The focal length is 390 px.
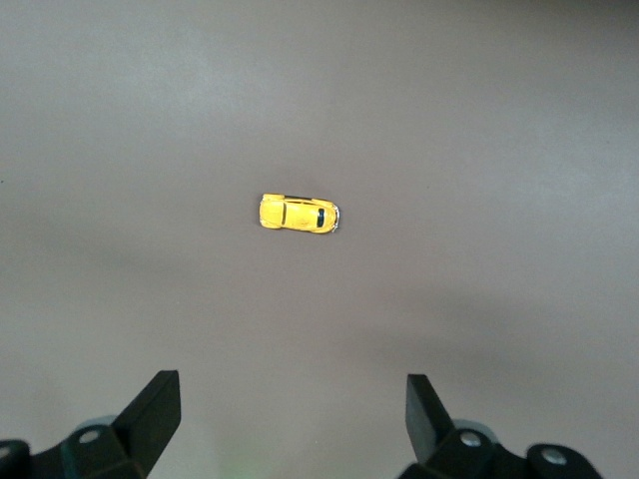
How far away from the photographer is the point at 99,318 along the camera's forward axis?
0.602 m

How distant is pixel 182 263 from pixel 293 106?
28.2 cm

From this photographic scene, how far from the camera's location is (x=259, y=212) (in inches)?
22.00

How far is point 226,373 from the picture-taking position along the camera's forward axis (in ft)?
1.991

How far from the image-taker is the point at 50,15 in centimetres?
52.5

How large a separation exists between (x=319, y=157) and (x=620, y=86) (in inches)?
15.91

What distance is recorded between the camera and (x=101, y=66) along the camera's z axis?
533 millimetres

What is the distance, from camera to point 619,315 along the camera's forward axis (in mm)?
555

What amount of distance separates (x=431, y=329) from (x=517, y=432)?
219 millimetres

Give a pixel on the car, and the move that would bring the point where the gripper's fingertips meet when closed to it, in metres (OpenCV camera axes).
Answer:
[301,214], offset (-0.017, -0.096, 0.353)

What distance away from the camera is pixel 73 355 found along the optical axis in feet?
2.023

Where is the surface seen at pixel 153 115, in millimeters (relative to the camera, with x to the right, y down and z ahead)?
(-238, -177, 541)

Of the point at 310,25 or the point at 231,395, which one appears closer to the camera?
the point at 310,25

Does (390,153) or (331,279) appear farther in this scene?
(331,279)

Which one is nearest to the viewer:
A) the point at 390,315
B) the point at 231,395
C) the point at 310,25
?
the point at 310,25

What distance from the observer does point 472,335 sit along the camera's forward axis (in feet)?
1.879

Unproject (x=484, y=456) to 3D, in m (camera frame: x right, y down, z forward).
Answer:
(0.042, 0.056, 0.099)

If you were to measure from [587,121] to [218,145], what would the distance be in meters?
0.503
